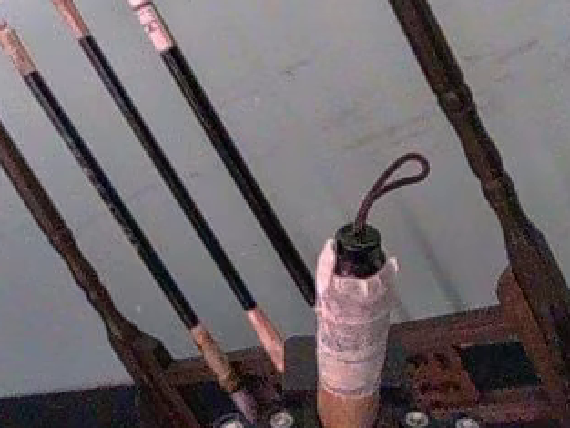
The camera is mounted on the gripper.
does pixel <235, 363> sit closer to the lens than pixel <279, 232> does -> no
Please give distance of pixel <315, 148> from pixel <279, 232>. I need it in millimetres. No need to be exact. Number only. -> 144
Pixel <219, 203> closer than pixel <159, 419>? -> no
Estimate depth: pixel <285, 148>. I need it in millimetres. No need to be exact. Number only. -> 473
